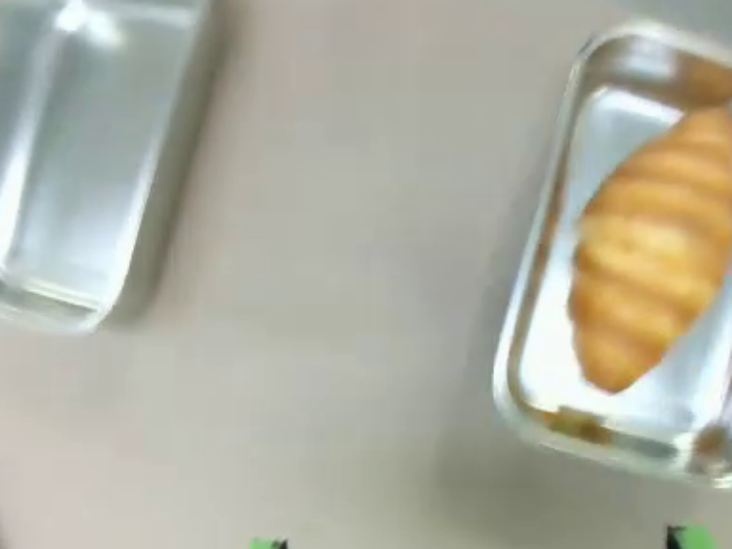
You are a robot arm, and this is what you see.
Of the two, the bread @ [654, 250] and point [222, 10], the farther is point [222, 10].
Of the two, point [183, 340] and point [584, 286], the farther is point [183, 340].
In camera coordinates, point [664, 103] has a depth of 31.2 cm.
The range from the camera to point [273, 20] is 34.5 cm.
The image puts point [582, 471] at a depth of 31.1 cm.
Point [473, 454] sits 31.8 cm from the camera.
The real-world distance between the bread @ [654, 250] and point [183, 340] is approximately 22.6 cm.
